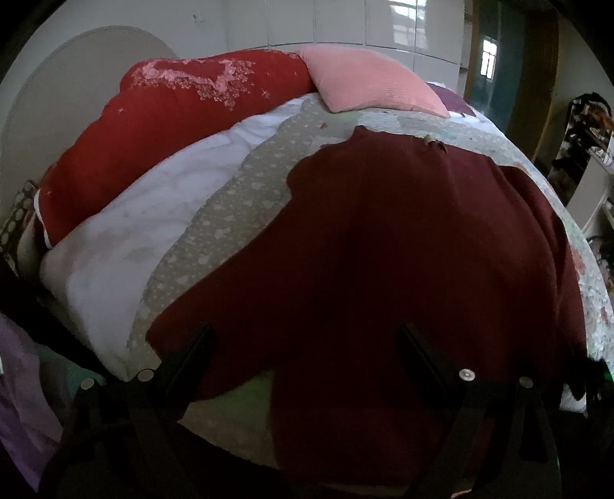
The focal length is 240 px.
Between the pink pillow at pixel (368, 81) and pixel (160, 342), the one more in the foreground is pixel (160, 342).
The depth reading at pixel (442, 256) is 20.3 centimeters.
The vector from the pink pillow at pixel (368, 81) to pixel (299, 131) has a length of 28.6 centimeters.
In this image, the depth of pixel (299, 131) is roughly 42.9 centimeters.
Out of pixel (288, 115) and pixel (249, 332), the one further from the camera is pixel (288, 115).
